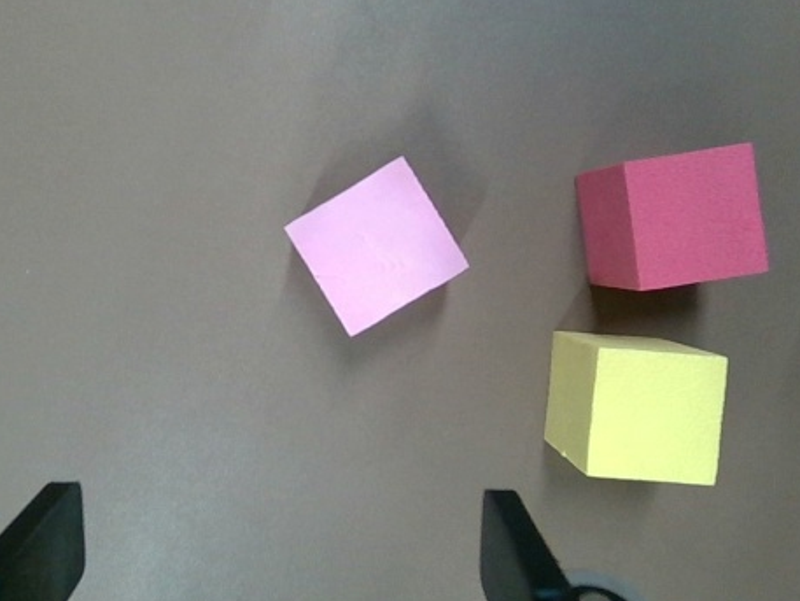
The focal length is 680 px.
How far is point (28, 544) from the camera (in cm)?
12.4
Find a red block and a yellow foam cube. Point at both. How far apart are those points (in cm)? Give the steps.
Red block: at (676, 219), depth ≈ 30.8 cm
Yellow foam cube: at (638, 403), depth ≈ 30.6 cm
Offset in the image plane ≈ 8.6 cm
Depth offset = 30.8 - 30.6 = 0.2 cm
Straight-line distance = √(offset in the image plane² + depth offset²) = √(8.6² + 0.2²) = 8.6 cm
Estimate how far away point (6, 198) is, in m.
0.372
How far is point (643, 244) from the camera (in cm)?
30.8
